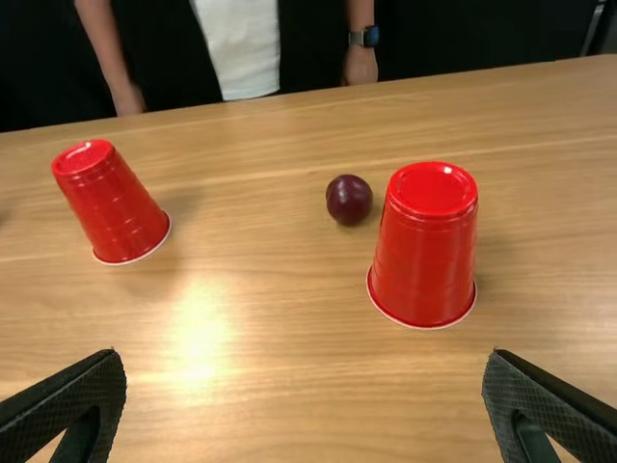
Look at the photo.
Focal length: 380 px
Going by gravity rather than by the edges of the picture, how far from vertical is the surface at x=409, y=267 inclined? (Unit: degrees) 7 deg
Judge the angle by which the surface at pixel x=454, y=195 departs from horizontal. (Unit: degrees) 2 deg
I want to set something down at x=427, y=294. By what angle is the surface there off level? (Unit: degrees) 82 deg
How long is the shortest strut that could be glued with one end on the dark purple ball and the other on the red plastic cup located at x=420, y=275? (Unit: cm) 6.6 cm
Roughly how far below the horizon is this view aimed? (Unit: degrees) 45 deg
